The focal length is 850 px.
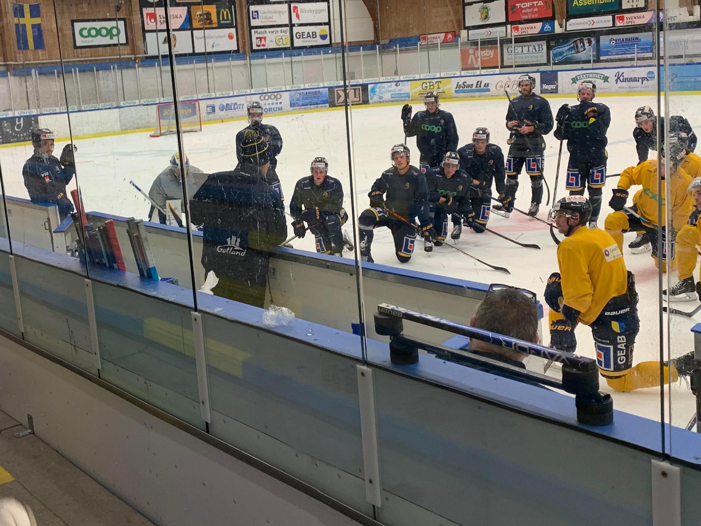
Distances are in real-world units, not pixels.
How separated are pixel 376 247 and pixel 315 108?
1.71ft

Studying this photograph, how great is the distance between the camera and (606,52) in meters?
2.31

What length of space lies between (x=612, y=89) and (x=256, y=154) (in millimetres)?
1372

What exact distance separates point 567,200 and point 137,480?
8.13ft

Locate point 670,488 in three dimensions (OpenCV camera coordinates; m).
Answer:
(0.71, 0.50, 2.03)

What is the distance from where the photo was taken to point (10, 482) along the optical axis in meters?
4.53

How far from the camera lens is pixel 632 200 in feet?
7.56

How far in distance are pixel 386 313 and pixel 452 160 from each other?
0.65 metres

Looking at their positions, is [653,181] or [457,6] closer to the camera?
[653,181]

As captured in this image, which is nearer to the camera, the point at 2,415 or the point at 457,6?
the point at 457,6

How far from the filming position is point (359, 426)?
113 inches

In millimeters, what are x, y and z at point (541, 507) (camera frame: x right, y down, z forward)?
(493, 634, 2338)

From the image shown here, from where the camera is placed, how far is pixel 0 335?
5.36 metres

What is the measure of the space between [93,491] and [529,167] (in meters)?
2.86

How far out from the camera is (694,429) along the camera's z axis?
210cm

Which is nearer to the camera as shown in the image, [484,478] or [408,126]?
[484,478]

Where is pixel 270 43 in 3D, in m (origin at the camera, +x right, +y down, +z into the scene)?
(-0.28, -0.77, 2.93)

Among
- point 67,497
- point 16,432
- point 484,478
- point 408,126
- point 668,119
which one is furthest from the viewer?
point 16,432

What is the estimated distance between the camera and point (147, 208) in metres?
3.95

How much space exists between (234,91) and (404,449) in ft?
4.78

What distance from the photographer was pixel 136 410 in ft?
13.4

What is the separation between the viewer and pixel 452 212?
3.45m

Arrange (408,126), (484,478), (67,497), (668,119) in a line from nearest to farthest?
(668,119), (484,478), (408,126), (67,497)
